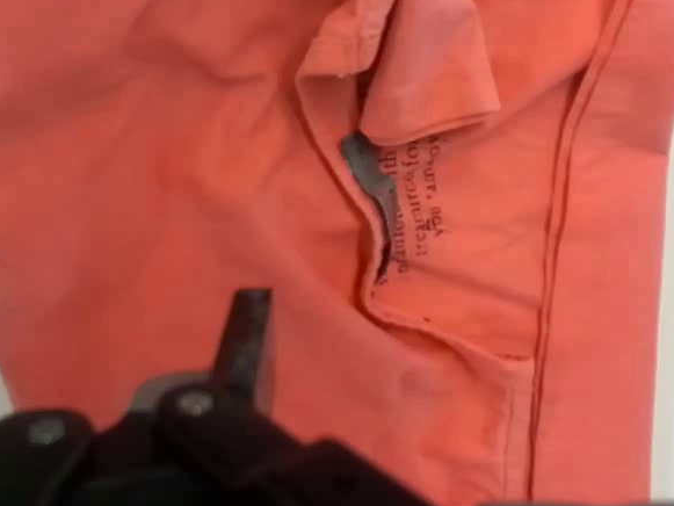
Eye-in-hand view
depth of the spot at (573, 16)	32.2 cm.
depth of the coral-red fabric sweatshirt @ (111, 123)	28.4 cm.
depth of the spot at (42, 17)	25.4 cm.
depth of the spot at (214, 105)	29.5 cm.
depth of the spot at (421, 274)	34.6 cm.
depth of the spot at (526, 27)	32.3 cm.
